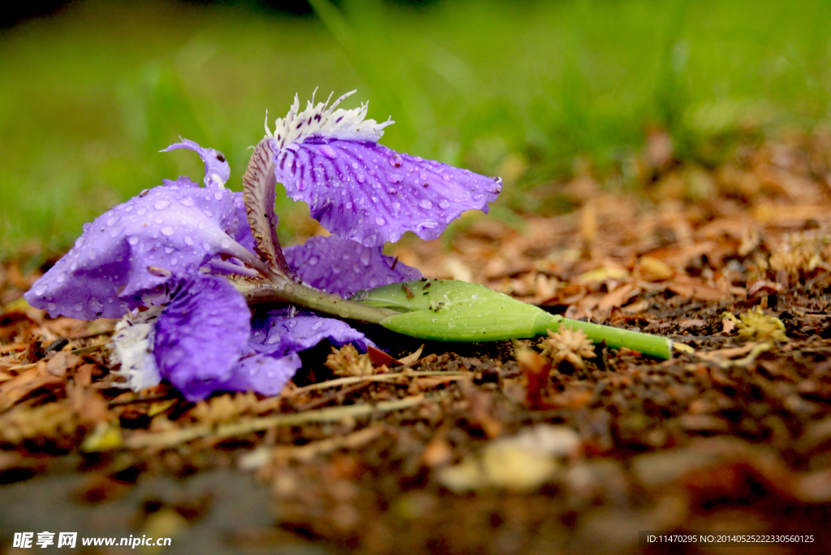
> How far should the jaws open to grab the white fringed crest located at (325, 123)? Tell me briefly.
Roughly 0.8cm.
> In the real world which is larger: the white fringed crest located at (325, 123) or the dry stick located at (266, 422)? Tell me briefly.
In real life, the dry stick.
> Measure the purple iris flower located at (221, 250) for me, longest side. Tell me briefly.
8.1cm, roughly.
> Which object lies further away from the lens, the purple petal located at (379, 188) or the dry stick located at (266, 422)? Tell me briefly.
Looks like the purple petal.
